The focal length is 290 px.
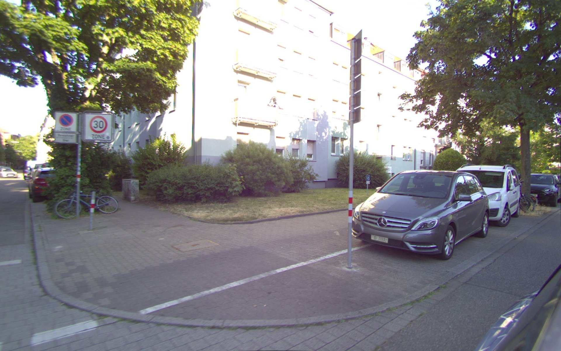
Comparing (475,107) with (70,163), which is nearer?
(70,163)

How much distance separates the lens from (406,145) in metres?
30.0

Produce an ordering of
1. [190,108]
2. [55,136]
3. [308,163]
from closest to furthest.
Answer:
[55,136] → [190,108] → [308,163]

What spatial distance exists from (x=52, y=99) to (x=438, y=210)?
37.7 ft

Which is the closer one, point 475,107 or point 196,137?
point 475,107

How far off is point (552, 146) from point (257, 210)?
26968mm

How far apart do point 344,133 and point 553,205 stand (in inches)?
508

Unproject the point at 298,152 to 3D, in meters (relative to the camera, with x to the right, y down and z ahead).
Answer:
(1.46, -1.25, 19.30)

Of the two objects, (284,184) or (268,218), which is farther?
(284,184)

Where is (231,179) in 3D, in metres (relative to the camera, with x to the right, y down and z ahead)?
(-1.78, 0.28, 11.45)

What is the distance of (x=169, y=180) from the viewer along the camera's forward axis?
11.1 m

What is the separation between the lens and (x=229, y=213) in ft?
29.0

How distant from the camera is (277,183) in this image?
42.5 ft

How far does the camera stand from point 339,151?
22.3m

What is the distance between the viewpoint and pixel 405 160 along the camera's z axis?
29421 millimetres

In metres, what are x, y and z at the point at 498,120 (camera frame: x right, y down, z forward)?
(7.77, -1.74, 10.14)

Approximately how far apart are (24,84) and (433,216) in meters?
15.3

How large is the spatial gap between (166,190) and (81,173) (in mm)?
2832

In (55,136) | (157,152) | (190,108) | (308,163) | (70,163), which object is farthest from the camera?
(308,163)

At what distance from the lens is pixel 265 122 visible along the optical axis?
16.3 meters

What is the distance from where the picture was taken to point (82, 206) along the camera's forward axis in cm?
961

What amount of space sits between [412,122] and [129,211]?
29.1 m

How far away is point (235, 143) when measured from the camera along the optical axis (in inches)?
617
